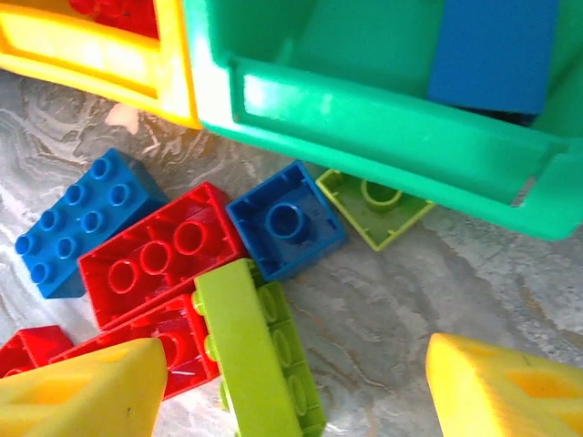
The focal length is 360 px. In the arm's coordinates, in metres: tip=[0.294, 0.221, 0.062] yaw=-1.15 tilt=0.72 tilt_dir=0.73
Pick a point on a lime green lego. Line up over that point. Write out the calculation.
Lime green lego: at (268, 389)
Where the gripper would land: (326, 337)
Gap right in the image ≈ -0.013 m
Gap up in the image ≈ -0.012 m
Image right, in the arm's axes = (cos(yaw), sin(yaw)) = (cos(-1.15), sin(-1.15)) = (0.408, -0.913)
Image up, in the arm's axes = (-sin(yaw), cos(yaw)) = (0.913, 0.408)
Move = gap right × image right + gap up × image up = -0.013 × (0.408, -0.913) + (-0.012) × (0.913, 0.408) = (-0.016, 0.007) m
Target = tip + move = (0.294, 0.221) + (-0.016, 0.007) = (0.278, 0.228) m
Distance to move = √((-0.016)² + 0.007²) = 0.017 m
Lined up before moving (within 0.02 m)? 0.017 < 0.02, so yes
